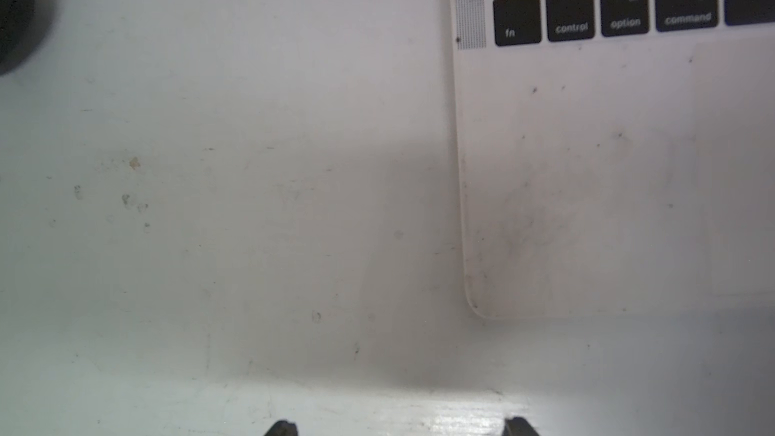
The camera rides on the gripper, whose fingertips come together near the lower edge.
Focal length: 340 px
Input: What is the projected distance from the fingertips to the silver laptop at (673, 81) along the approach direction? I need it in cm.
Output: 7.0
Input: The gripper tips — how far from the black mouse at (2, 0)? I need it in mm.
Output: 199
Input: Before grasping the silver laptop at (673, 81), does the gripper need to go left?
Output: No.
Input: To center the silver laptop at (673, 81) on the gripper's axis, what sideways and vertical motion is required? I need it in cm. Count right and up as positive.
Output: (9.7, 8.2)
